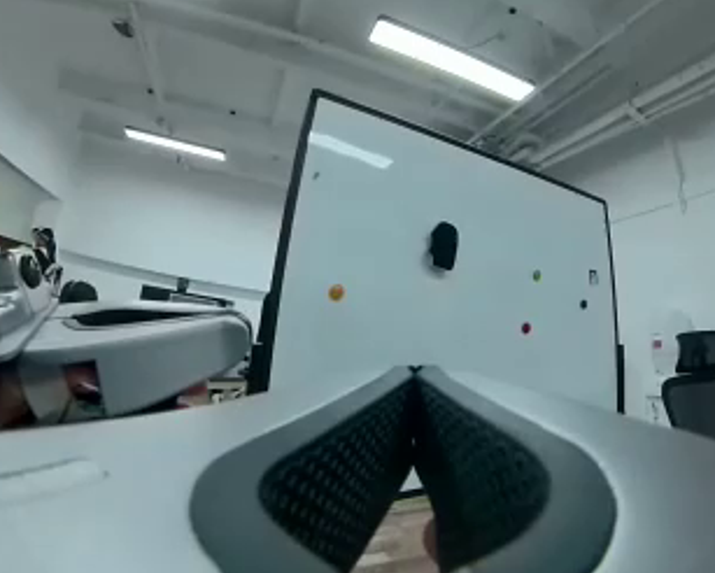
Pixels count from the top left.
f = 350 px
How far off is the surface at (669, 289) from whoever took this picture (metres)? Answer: 2.14
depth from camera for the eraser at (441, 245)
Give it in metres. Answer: 0.82
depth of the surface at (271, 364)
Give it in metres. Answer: 0.69
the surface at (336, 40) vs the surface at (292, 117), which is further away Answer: surface at (292, 117)
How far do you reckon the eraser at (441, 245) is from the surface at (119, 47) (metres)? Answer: 4.45
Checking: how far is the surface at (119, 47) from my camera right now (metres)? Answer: 3.07
